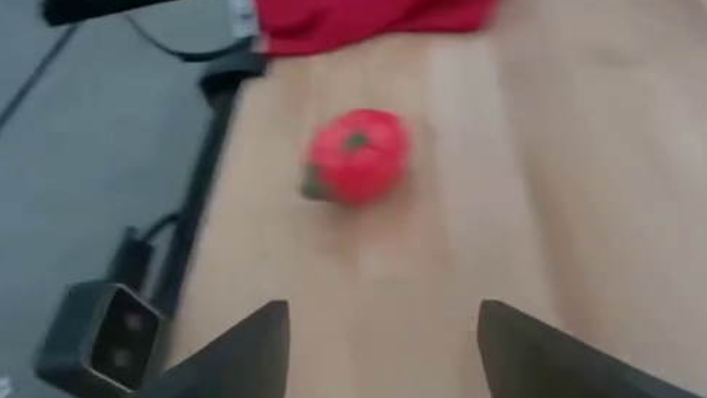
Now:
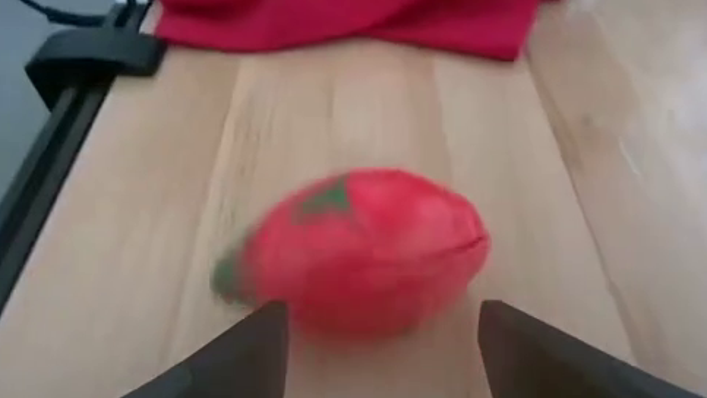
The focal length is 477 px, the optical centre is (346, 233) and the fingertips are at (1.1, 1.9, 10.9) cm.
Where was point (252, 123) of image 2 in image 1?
[324, 94]
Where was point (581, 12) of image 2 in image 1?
out of view
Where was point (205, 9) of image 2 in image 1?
[290, 32]
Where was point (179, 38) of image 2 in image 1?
[278, 51]
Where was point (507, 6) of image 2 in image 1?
out of view
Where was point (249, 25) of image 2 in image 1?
[317, 37]
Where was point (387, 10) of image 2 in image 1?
[396, 13]
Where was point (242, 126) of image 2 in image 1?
[319, 97]
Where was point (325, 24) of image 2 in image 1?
[361, 28]
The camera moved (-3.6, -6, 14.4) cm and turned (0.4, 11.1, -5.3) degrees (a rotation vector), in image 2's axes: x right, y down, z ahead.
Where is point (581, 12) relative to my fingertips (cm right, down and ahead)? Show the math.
Match in image 1: out of view, so can't triangulate
Estimated depth ≈ 25.4 cm
Right of the camera ≈ 12.7 cm
Down from the camera ≈ -12.0 cm
From the fingertips = (right, down, depth) - fingertips = (12.7, -12.0, 25.4) - (1.1, 1.9, 10.9) = (11.6, -13.9, 14.5) cm
Would the fingertips close on that exact spot? no
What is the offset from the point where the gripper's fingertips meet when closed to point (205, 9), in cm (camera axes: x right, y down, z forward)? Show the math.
Match in image 1: (290, 32)
Lens distortion: small, but there's too little parallax to triangulate reliably
Estimated depth ≈ 23.9 cm
Right of the camera ≈ -7.1 cm
Down from the camera ≈ -11.4 cm
From the fingertips = (right, down, depth) - fingertips = (-7.1, -11.4, 23.9) - (1.1, 1.9, 10.9) = (-8.2, -13.3, 13.0) cm
Would the fingertips close on that exact spot? no
